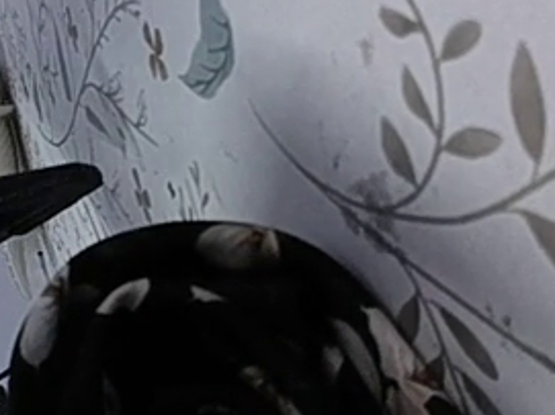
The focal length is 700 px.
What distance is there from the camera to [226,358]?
0.08m

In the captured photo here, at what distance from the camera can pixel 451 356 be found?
6.9cm

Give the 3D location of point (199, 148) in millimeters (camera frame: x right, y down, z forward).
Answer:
(-14, -11, 123)

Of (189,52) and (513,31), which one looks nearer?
(513,31)

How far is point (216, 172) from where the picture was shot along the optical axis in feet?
0.39

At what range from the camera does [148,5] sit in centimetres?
12.5

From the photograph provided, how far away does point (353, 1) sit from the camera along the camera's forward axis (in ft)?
0.22

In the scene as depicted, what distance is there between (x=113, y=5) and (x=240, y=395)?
3.88 inches

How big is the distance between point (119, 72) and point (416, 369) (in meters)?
0.11

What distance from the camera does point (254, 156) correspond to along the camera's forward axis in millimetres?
101

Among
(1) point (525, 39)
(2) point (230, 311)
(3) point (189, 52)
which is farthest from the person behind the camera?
(3) point (189, 52)

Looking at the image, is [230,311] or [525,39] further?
[230,311]

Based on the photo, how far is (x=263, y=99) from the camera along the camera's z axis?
0.302ft

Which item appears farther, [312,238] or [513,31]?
[312,238]

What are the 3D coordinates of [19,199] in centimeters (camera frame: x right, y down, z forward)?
(-6.4, -0.2, 16.7)

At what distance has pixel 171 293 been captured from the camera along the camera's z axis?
0.276ft

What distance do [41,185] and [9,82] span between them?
13.41 inches

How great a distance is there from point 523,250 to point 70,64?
0.632ft

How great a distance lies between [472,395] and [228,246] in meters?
0.04

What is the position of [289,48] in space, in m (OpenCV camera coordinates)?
(0.002, -0.019, 0.081)

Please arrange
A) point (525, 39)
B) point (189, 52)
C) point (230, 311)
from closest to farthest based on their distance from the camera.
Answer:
point (525, 39)
point (230, 311)
point (189, 52)

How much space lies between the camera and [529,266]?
0.179 ft
